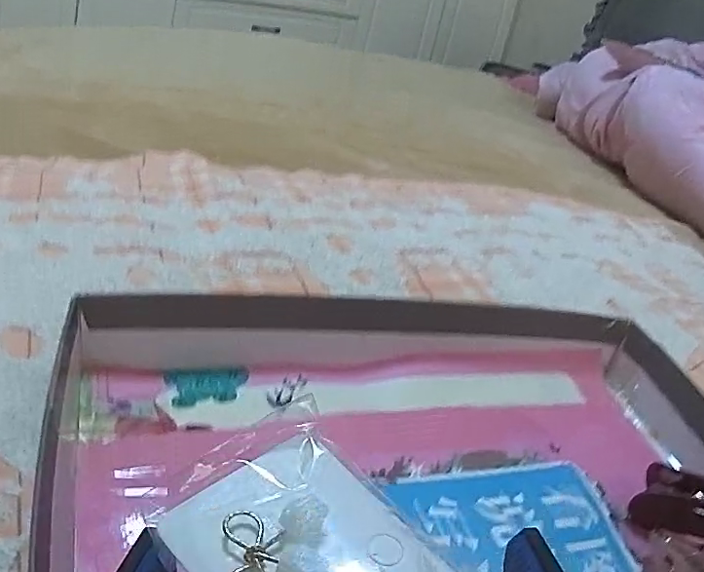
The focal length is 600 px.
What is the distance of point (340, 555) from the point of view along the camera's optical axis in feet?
0.32

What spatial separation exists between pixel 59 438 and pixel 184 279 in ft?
0.49

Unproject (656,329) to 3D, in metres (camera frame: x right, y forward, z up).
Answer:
(0.225, 0.404, -0.025)

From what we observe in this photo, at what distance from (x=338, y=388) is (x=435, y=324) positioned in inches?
2.32

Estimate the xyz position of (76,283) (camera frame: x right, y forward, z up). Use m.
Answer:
(-0.144, 0.293, 0.006)

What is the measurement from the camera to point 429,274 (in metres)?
0.38

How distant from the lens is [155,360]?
0.25 meters

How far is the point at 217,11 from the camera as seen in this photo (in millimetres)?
2272

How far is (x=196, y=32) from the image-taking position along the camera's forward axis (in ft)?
4.39

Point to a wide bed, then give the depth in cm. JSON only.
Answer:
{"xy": [143, 95], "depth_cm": 68.3}

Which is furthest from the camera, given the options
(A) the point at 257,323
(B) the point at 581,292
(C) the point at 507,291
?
(B) the point at 581,292

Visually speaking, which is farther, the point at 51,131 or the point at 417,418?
the point at 51,131

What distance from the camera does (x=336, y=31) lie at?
2490mm

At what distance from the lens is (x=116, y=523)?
17.9 centimetres

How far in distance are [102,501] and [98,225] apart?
21.2 centimetres

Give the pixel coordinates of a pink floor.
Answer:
(337,426)

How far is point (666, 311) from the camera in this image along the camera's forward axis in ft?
1.45

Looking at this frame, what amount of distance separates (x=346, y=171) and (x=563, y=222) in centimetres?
22.2
